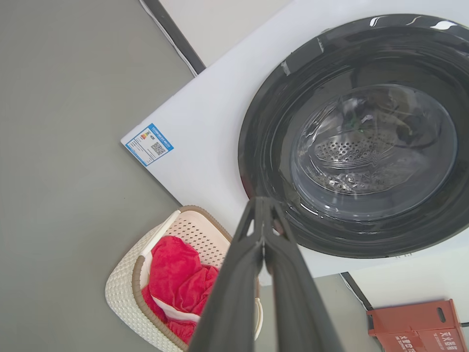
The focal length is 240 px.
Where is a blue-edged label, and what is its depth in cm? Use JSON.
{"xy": [148, 145], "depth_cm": 56.5}
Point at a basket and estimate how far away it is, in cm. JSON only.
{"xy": [191, 224], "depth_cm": 55.6}
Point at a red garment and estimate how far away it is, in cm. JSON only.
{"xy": [181, 284], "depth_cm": 50.9}
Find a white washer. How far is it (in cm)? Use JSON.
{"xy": [191, 127], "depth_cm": 51.2}
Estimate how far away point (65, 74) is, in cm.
52.8
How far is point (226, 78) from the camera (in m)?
0.437
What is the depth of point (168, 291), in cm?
48.5
